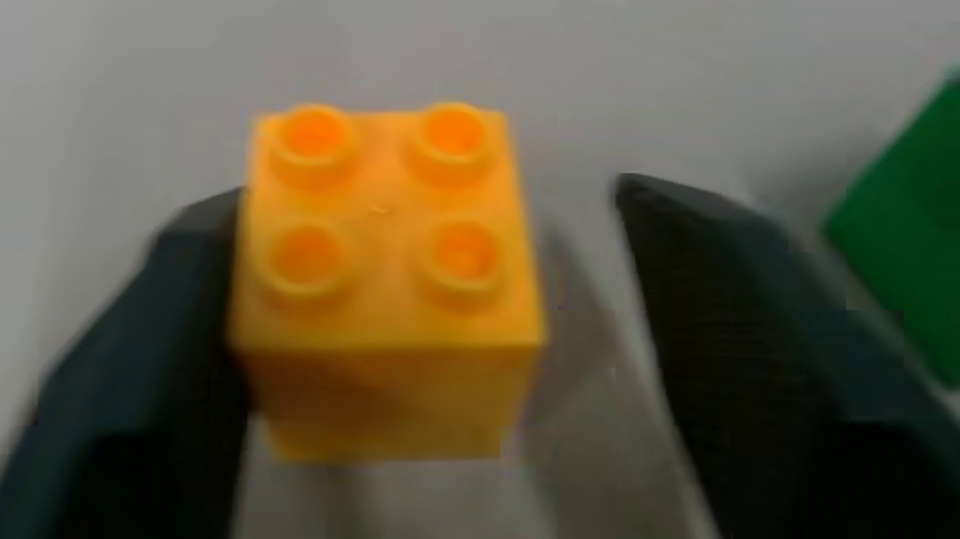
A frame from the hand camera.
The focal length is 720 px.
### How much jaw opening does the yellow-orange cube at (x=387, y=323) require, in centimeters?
3.3 centimeters

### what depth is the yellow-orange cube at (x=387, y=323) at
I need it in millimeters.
75 millimeters

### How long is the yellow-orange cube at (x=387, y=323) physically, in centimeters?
4.7 centimeters

